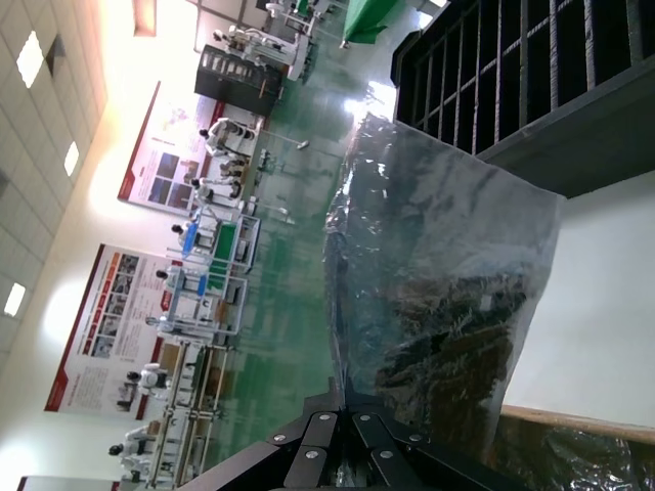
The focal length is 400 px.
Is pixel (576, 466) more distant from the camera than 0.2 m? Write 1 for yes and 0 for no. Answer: 1
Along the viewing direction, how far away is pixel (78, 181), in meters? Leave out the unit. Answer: 7.357
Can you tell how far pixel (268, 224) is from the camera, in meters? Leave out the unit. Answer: 6.504
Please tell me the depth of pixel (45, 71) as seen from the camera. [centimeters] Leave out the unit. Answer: 557.6
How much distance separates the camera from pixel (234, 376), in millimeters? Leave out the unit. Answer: 5927
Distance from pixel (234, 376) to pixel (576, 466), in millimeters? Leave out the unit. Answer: 6030
